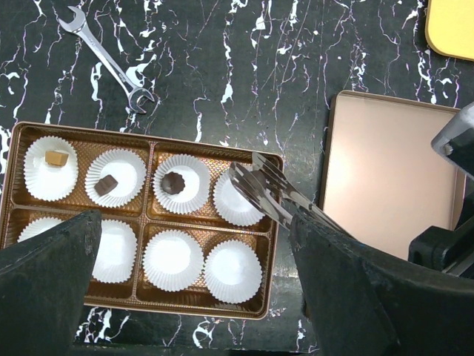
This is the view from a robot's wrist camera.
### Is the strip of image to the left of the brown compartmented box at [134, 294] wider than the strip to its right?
no

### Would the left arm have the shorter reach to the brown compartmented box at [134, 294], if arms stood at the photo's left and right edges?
yes

